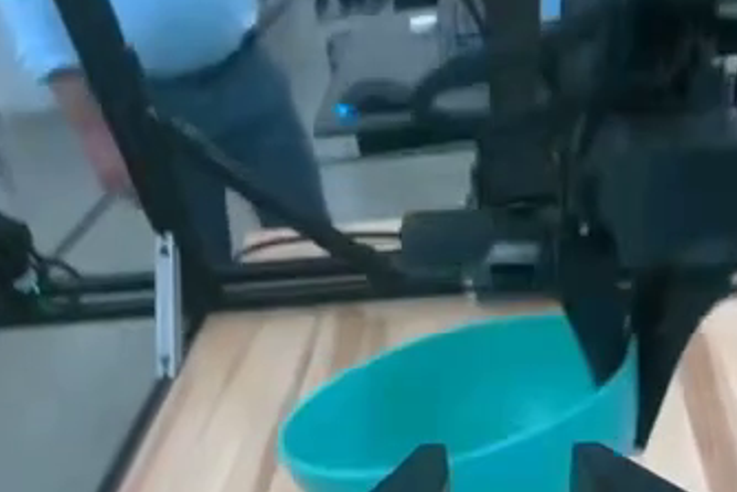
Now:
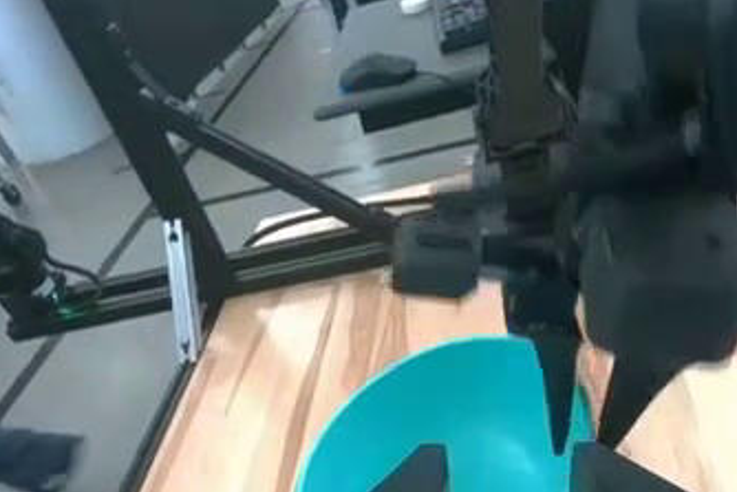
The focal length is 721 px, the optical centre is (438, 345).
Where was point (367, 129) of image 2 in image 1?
[364, 150]
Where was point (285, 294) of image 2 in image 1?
[269, 317]
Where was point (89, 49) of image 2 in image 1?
[101, 65]
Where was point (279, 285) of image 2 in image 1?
[263, 307]
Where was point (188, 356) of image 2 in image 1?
[167, 371]
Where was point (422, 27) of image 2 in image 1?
[427, 50]
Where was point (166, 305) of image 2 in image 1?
[149, 313]
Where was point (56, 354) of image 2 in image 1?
hidden
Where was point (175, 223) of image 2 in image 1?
[166, 237]
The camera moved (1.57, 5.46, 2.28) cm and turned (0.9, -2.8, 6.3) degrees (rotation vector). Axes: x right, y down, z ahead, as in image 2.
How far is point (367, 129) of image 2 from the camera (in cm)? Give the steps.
Same point in image 1: (364, 150)
Lens distortion: small
Corrected for the turn = (364, 150) rotated by (-0.9, 2.8, -6.3) degrees = (379, 170)
Shift in y = 170 − 129 = 41 px
Pixels from centre = 170 − 345 = -175 px
Depth = (focal length × move down − pixels from centre × move ahead) / shift = (721 × 5.46 − (-175) × 2.28) / 41 = (3936.66 − (-399)) / 41 = 4335.66 / 41 = 105.7 cm
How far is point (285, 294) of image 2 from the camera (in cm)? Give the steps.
Same point in image 1: (269, 317)
Lens distortion: small
Corrected for the turn = (269, 317) rotated by (-0.9, 2.8, -6.3) degrees = (304, 345)
Shift in y = 345 − 294 = 51 px
Pixels from centre = 345 − 345 = 0 px
Depth = (focal length × move down − pixels from centre × move ahead) / shift = (721 × 5.46 − 0 × 2.28) / 51 = (3936.66 − 0) / 51 = 3936.66 / 51 = 77.2 cm
